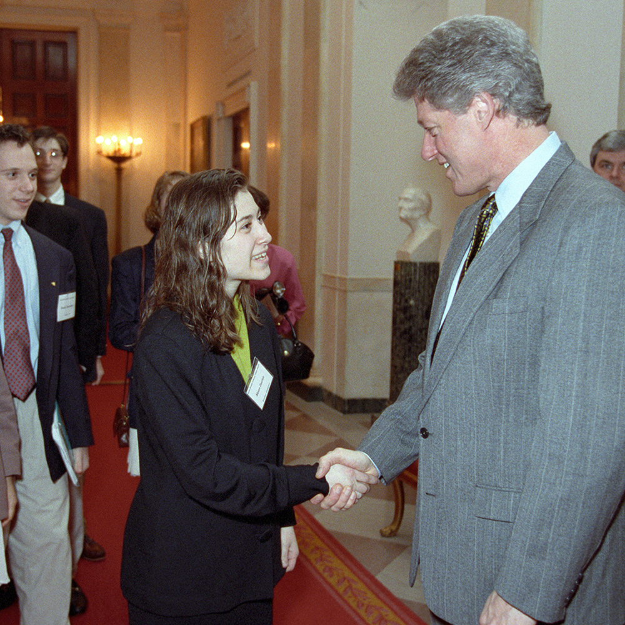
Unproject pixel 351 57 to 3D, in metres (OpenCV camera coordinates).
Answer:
(0.34, -2.22, 6.11)

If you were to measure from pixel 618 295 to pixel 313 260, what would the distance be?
5.84 metres

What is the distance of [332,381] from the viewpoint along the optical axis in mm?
6543

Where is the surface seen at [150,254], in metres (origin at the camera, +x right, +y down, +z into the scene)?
(-0.73, -0.26, 3.19)

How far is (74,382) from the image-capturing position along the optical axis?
260cm

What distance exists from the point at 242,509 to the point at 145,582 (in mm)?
301

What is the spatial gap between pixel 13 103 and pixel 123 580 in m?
12.9

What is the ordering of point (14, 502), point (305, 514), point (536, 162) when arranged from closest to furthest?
point (536, 162)
point (14, 502)
point (305, 514)

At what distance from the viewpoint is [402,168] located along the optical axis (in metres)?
6.30

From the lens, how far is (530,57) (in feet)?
4.58

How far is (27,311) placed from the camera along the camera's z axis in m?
2.49

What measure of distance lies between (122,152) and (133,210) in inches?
41.6

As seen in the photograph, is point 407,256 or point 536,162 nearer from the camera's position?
point 536,162

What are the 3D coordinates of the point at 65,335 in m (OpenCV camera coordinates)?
(-0.91, 0.09, 2.61)

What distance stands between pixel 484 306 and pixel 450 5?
12.5 ft

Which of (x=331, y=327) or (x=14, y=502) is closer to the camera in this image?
(x=14, y=502)

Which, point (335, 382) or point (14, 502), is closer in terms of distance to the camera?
point (14, 502)

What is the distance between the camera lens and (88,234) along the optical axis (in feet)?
13.9

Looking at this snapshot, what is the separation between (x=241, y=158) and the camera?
32.8 feet

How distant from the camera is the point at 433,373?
1441mm

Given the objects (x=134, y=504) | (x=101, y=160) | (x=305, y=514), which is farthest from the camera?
(x=101, y=160)

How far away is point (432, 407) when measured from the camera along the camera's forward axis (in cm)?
145

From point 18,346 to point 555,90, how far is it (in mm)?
2694
